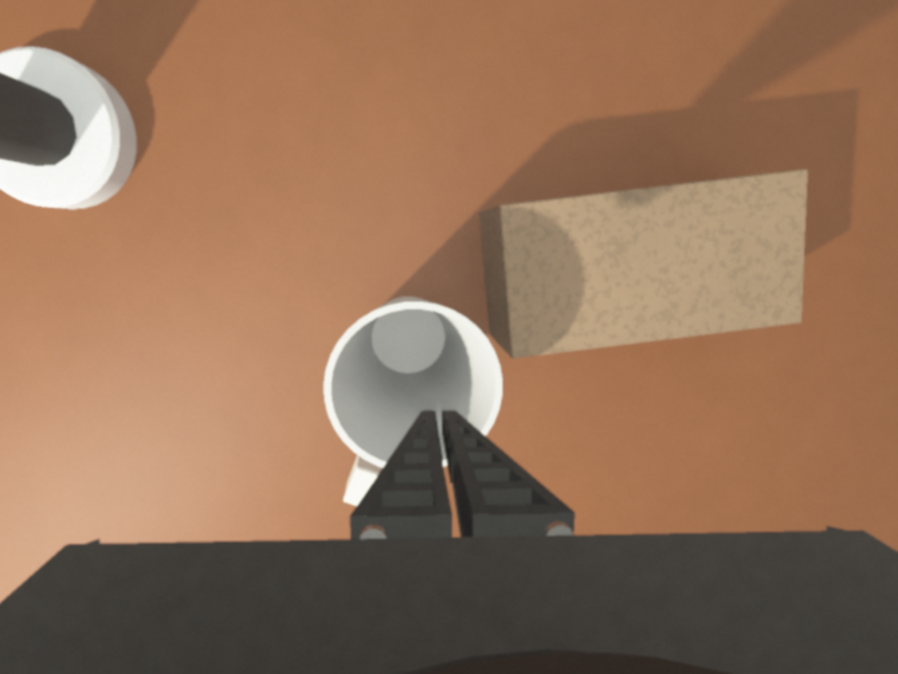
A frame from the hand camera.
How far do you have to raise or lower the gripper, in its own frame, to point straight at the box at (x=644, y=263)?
up 0.052 meters
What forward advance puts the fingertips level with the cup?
0.145 meters
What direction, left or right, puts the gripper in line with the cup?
left
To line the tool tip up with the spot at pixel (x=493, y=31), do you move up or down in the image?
up
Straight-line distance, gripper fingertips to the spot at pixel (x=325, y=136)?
0.210 meters
